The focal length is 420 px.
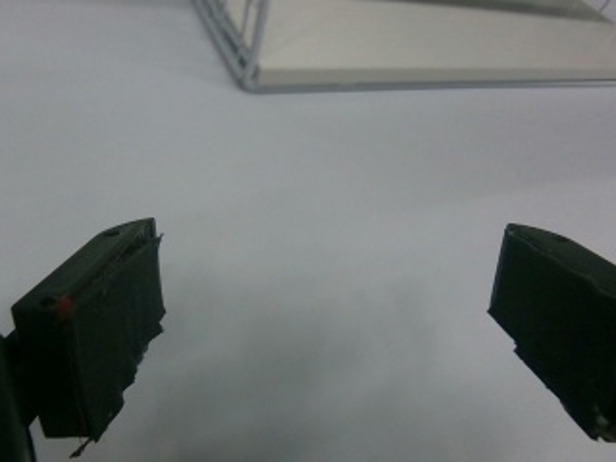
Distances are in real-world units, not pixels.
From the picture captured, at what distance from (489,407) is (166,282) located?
0.113 metres

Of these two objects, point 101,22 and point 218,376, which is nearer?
point 218,376

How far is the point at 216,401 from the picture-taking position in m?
0.115

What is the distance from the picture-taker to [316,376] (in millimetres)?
128

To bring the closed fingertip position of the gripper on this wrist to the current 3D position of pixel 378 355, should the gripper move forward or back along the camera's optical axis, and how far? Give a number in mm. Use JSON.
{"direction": "forward", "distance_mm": 25}

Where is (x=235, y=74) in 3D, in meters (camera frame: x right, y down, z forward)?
(-0.037, -0.079, 0.209)

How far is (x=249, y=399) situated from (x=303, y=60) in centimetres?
16.3

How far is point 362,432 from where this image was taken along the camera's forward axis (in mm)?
122

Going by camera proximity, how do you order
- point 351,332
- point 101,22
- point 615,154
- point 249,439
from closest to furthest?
point 249,439 < point 351,332 < point 101,22 < point 615,154

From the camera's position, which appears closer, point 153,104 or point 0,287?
point 0,287

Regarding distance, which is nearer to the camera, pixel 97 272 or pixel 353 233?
pixel 97 272

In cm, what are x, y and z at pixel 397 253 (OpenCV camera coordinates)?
(3.6, 0.9, 16.9)

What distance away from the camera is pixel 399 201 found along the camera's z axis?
18.8 centimetres

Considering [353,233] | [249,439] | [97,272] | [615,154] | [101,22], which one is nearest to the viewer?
[97,272]

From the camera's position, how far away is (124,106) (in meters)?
0.175

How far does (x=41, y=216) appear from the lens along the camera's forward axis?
13.3cm

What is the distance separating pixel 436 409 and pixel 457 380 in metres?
0.014

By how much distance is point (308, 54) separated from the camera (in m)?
0.215

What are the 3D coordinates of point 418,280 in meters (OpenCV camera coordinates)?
(0.043, 0.019, 0.163)

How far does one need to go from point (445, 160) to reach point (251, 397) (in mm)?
155

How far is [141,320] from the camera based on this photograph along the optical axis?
0.274ft

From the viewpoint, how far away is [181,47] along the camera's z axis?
0.699 ft

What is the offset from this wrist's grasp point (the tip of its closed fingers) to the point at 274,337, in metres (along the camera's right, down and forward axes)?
(-0.015, 0.026, 0.018)

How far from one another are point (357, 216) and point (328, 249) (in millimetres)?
24

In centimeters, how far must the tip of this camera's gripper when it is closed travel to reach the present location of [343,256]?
4.7

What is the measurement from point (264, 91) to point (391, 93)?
0.078m

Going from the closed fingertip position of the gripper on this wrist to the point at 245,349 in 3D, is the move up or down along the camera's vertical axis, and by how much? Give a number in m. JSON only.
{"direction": "down", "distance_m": 0.029}
